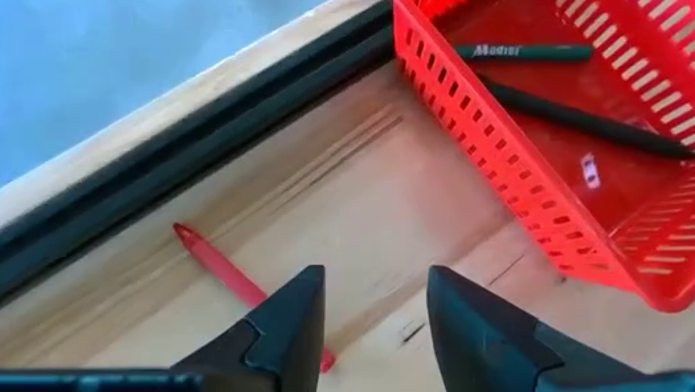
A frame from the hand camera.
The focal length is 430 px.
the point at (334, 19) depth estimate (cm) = 21
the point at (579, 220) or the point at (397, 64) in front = point at (579, 220)
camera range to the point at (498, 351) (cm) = 7
